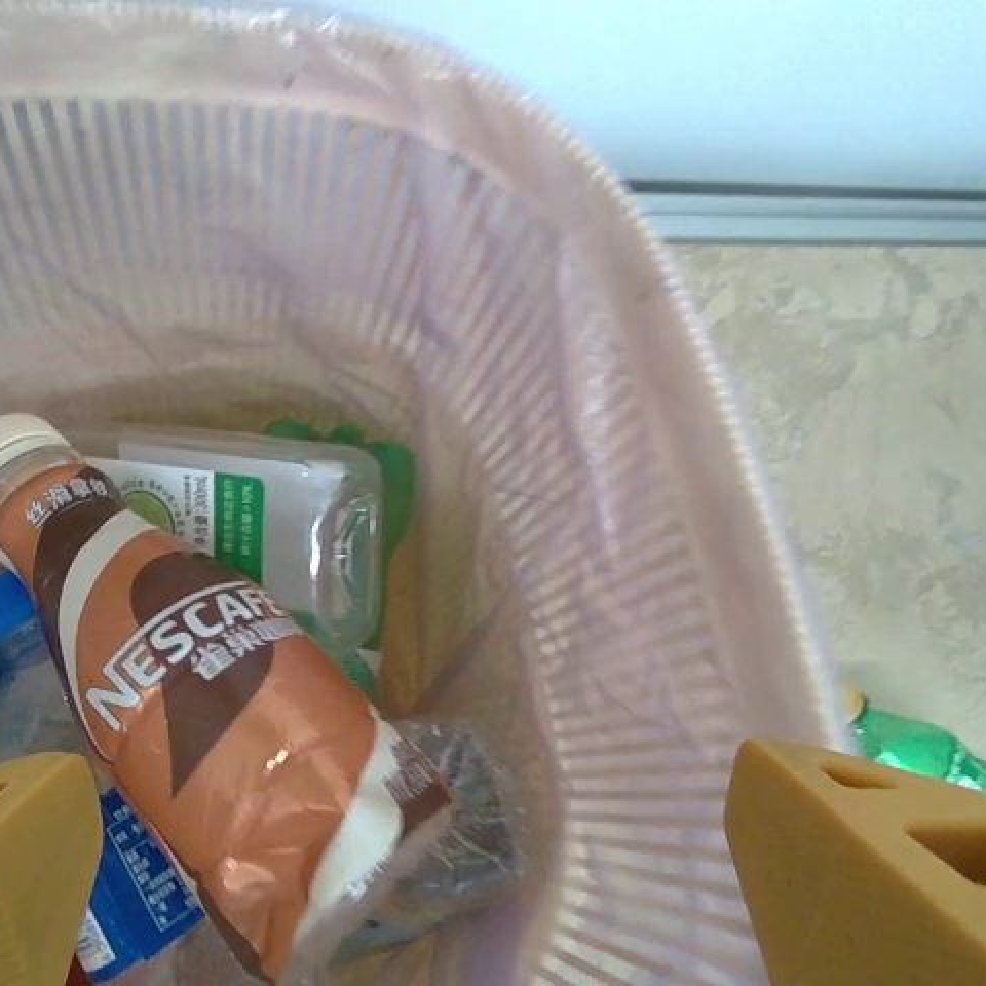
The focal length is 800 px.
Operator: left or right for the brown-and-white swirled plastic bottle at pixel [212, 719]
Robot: Left
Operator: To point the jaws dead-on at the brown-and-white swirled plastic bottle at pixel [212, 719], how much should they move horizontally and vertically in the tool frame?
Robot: Left: 4.2 centimeters; down: 4.9 centimeters
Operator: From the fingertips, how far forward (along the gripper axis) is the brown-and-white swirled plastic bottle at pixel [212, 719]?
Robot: 6.4 centimeters
